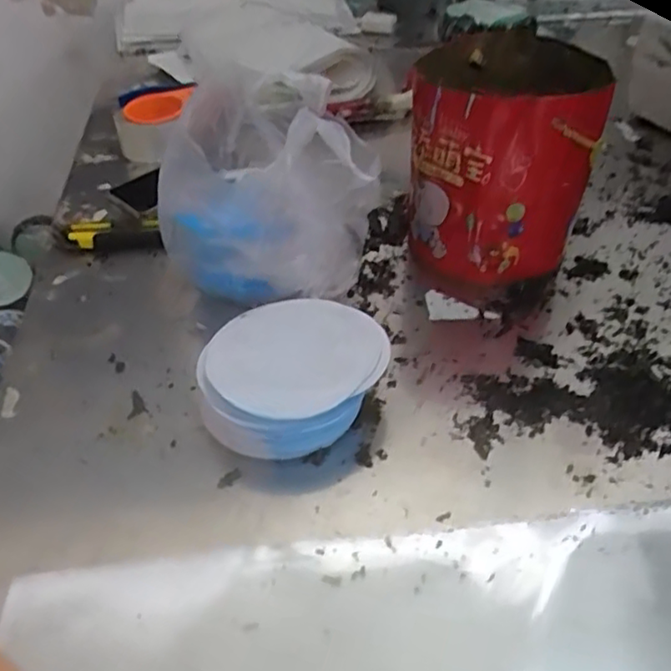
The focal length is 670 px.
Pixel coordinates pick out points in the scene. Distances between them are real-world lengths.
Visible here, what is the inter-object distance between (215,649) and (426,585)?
0.131 m

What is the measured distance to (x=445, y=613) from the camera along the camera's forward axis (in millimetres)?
399

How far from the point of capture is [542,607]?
39.8 cm

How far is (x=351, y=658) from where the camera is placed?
379 mm

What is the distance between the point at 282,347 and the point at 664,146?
588mm

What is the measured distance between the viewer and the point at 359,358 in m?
0.502

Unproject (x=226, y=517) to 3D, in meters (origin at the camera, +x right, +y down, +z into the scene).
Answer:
(-0.073, 0.123, 0.448)

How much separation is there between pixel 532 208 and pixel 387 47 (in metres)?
0.653

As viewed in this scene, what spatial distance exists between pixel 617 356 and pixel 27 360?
19.64 inches

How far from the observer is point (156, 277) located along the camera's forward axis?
25.96 inches

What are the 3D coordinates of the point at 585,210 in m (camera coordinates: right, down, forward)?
(0.265, -0.133, 0.707)

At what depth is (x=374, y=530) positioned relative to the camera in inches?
17.21

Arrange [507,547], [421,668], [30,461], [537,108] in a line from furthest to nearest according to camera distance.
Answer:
[537,108] > [30,461] > [507,547] > [421,668]

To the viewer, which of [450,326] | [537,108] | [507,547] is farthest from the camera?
[450,326]

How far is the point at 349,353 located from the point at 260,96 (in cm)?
23.6

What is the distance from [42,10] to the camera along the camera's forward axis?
134.1cm

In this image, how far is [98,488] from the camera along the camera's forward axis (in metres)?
0.467

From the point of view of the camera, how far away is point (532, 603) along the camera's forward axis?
1.309 ft

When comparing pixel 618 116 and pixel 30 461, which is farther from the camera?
pixel 618 116

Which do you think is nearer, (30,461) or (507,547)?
(507,547)

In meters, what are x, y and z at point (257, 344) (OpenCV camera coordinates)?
(-0.061, 0.007, 0.516)

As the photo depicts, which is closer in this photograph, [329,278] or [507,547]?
[507,547]

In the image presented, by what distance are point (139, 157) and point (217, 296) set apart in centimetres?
30.8
